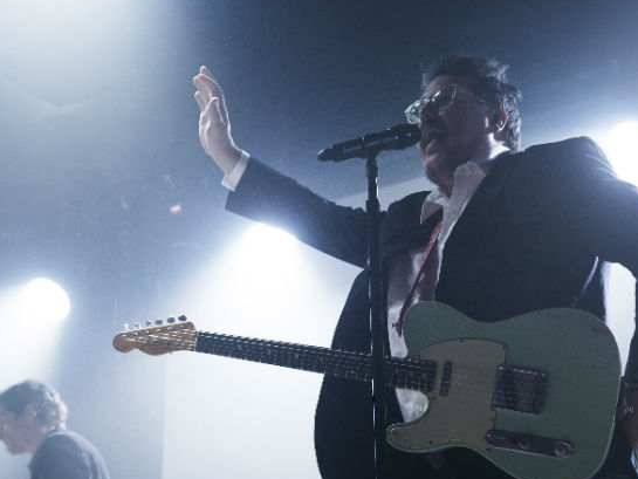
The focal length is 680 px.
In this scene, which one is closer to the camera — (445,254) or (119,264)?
(445,254)

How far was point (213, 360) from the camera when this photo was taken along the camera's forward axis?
6.80m

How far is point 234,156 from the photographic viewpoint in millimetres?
2484

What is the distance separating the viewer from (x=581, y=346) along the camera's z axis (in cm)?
164

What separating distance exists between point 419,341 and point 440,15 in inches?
128

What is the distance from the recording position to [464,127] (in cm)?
243

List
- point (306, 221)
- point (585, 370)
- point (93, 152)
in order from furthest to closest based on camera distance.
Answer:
1. point (93, 152)
2. point (306, 221)
3. point (585, 370)

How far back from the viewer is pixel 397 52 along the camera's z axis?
4.87m

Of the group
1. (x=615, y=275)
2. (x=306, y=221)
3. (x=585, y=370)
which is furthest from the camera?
(x=615, y=275)

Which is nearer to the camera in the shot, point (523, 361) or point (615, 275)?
point (523, 361)

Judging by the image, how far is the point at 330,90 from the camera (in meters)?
5.31

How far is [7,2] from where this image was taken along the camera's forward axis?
4.69m

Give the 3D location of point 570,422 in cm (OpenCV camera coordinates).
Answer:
(60, 44, 161)

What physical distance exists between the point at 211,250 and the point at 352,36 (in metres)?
3.01

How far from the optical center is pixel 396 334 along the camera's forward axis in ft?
6.75

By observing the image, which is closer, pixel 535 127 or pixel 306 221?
pixel 306 221

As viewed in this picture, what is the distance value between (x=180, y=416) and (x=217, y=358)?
0.65 m

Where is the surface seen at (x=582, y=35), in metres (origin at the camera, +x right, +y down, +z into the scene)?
(1.81, -1.40, 4.67)

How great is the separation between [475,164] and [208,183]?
4.77 meters

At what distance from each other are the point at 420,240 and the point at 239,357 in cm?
70

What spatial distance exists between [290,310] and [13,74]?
3130 mm

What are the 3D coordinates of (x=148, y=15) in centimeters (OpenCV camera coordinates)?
(-116, -152, 474)

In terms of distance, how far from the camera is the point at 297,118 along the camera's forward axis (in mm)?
5677
